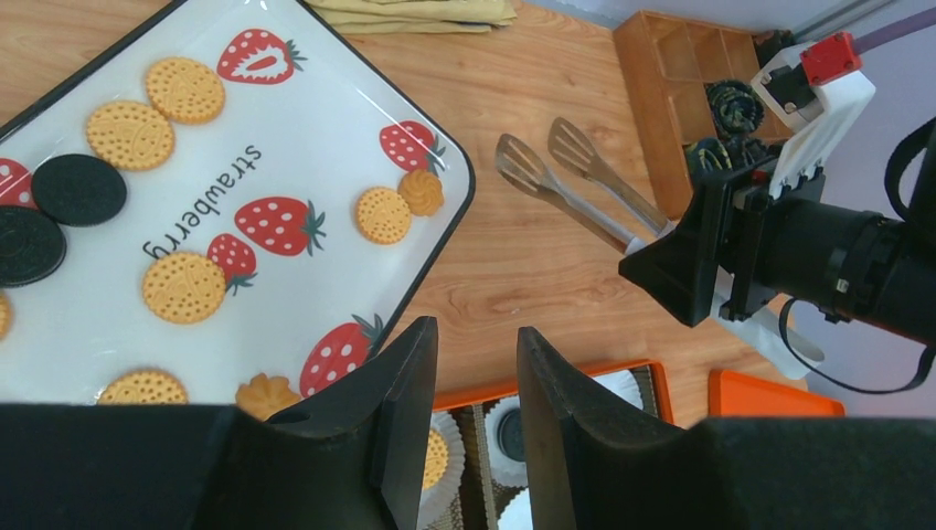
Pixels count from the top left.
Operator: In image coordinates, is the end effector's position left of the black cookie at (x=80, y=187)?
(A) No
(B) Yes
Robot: (A)
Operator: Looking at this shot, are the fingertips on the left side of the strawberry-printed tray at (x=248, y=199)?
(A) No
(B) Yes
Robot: (A)
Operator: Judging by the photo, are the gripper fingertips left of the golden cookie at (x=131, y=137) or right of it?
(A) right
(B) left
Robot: (A)
